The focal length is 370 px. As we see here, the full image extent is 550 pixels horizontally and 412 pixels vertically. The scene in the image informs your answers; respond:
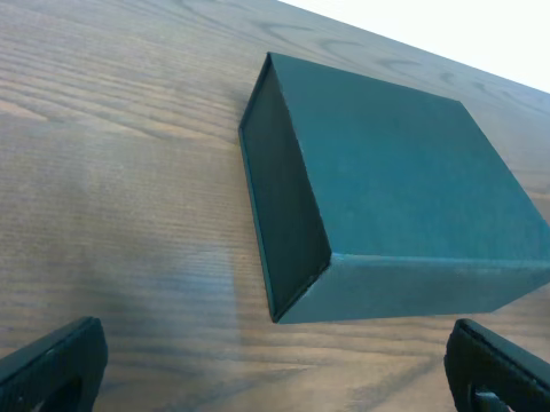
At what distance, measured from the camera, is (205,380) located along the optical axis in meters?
0.203

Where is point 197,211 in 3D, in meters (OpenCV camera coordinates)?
(-0.056, 0.004, 0.269)

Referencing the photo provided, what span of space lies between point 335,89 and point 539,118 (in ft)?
1.998

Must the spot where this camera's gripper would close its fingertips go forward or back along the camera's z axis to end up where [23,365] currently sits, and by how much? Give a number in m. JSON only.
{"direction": "back", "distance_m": 0.029}

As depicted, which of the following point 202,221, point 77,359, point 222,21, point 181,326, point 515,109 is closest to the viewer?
point 77,359

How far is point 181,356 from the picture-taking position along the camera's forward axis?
20.6cm

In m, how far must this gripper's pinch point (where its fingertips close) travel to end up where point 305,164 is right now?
0.134

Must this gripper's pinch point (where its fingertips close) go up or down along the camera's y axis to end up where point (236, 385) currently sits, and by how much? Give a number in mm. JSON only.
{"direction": "down", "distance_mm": 67}

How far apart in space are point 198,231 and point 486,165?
231mm

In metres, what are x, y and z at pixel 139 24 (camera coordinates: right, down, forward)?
(-0.142, -0.190, 0.387)

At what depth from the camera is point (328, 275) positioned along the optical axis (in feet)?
0.628

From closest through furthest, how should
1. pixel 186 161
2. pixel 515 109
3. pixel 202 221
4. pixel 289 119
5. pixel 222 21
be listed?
pixel 289 119
pixel 202 221
pixel 186 161
pixel 222 21
pixel 515 109

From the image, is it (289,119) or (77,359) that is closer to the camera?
(77,359)

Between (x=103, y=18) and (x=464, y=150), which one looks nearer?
(x=464, y=150)

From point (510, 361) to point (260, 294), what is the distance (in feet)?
0.614

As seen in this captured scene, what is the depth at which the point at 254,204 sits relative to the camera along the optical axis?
287 millimetres

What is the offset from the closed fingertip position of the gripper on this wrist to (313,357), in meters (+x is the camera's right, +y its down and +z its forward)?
(0.026, 0.062, 0.139)

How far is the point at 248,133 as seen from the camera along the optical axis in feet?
1.045

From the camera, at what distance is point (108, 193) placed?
0.822 ft

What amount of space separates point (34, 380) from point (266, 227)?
198 mm

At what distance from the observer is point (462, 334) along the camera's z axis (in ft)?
0.288

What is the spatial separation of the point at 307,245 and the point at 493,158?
205mm

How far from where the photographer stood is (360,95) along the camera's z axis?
0.950 ft

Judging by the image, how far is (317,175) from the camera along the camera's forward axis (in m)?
0.212

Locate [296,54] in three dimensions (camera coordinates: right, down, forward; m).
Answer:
(0.027, -0.195, 0.477)

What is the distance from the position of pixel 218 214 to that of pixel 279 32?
0.330 metres

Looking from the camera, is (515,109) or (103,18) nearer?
(103,18)
